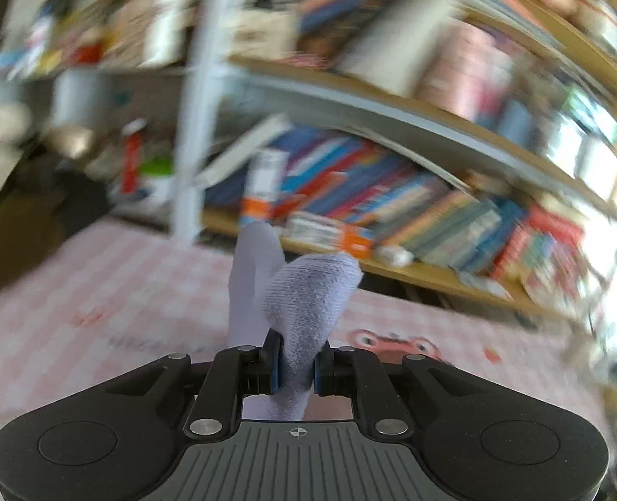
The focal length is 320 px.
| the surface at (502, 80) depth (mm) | 411 |
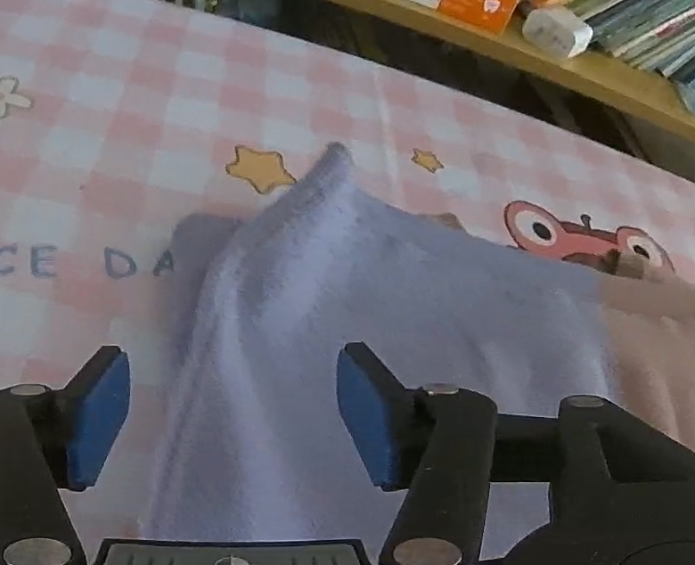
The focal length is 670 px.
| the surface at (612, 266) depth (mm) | 376 |
